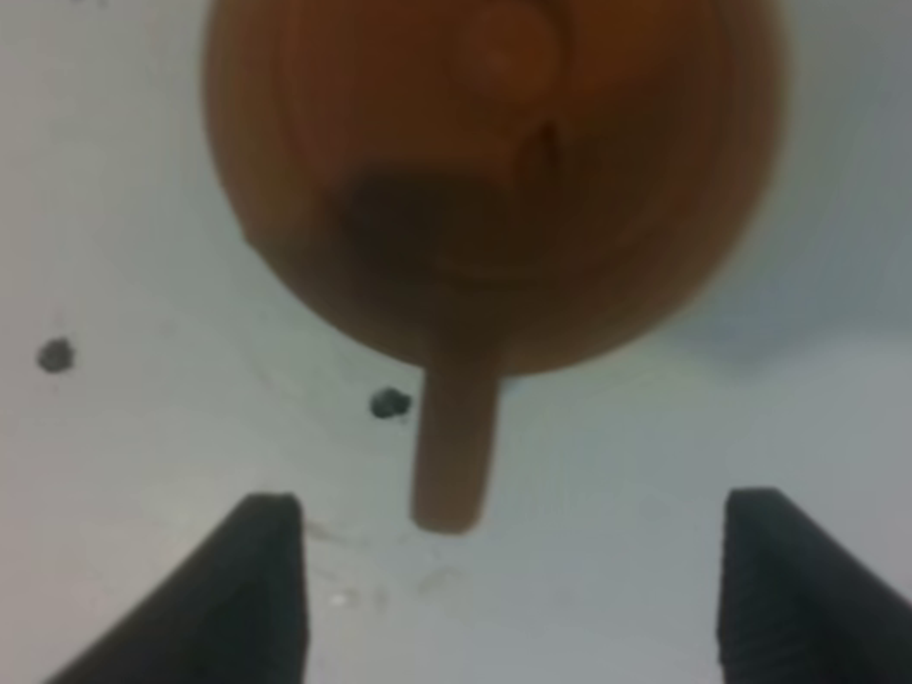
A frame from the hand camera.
(1) Robot, how far forward along the gripper's pointing direction is the handle @ (451, 449) from your fingertips? Answer in mm. Use a full sentence.
Solution: To be level with the handle @ (451, 449), the gripper must still advance 79 mm.
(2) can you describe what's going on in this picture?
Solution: a brown, rounded object with a short stubby piece sticking out sits over a pale surface. two dark gripper fingers show at the bottom corners, and the whole shot is pretty blurry.
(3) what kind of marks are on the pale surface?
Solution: it has a few small dark spots on it.
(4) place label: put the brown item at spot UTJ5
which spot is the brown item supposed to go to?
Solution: spot UTJ5
(5) What left-right shift would put the TCP in line with the handle @ (451, 449)? Answer in mm. Use a full sentence.
Solution: To be in line with the handle @ (451, 449), the fingertips should slide 5 mm left.
